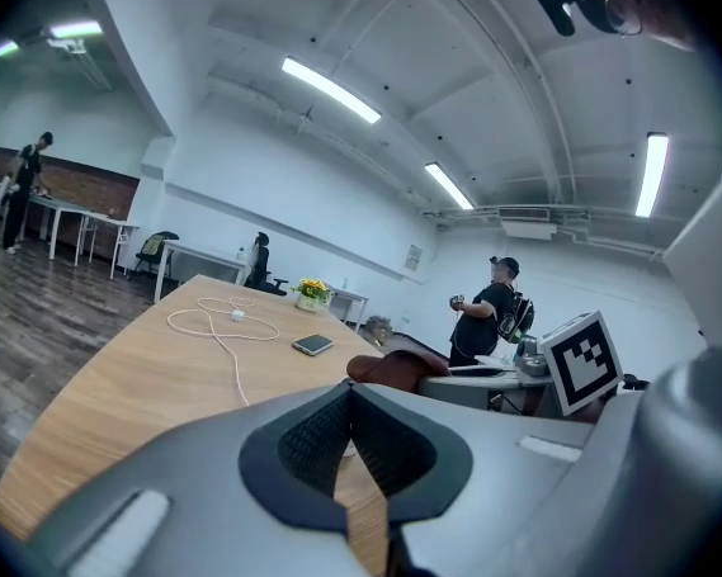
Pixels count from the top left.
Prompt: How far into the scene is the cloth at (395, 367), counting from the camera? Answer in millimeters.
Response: about 204 mm

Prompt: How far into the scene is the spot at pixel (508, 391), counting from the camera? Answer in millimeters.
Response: about 131 mm

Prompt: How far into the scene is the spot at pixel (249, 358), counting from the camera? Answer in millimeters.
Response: about 385 mm

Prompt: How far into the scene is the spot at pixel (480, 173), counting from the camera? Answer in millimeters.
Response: about 2771 mm

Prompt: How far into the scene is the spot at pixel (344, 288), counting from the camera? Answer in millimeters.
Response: about 3608 mm

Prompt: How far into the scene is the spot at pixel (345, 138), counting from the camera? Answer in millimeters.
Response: about 2652 mm

